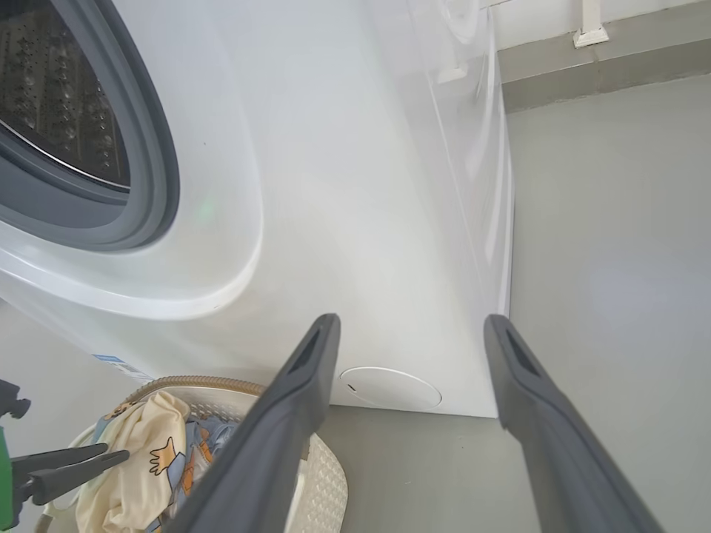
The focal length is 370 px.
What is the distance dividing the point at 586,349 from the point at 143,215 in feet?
1.405

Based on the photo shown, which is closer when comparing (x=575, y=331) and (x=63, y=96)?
(x=575, y=331)

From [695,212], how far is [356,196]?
502 mm

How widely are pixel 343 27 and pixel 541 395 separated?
0.132m

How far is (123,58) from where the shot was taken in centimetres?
18.7

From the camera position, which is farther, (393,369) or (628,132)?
(628,132)

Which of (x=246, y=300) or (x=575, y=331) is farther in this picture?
(x=575, y=331)

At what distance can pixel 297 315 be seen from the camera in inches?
11.46

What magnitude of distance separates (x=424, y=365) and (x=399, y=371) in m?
0.031

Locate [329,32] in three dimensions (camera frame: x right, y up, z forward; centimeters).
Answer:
(-0.9, 8.3, 13.1)

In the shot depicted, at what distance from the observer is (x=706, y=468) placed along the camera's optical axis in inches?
9.96

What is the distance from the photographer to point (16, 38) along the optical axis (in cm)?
40.3

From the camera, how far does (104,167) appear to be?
1.374ft

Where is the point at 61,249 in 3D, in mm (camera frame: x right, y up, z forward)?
(-271, 16, 362)

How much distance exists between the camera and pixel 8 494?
0.890ft

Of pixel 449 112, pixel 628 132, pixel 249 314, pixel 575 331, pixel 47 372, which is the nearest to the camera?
pixel 449 112

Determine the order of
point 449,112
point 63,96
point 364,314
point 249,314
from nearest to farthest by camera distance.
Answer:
point 449,112, point 364,314, point 249,314, point 63,96

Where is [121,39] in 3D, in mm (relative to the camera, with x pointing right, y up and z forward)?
(-110, 108, 181)

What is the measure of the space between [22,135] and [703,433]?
68.6 cm

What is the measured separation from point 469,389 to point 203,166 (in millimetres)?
262

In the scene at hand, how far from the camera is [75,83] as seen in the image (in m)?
0.464

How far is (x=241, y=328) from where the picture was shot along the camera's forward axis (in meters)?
0.338

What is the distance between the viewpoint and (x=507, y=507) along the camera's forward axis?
30.2cm
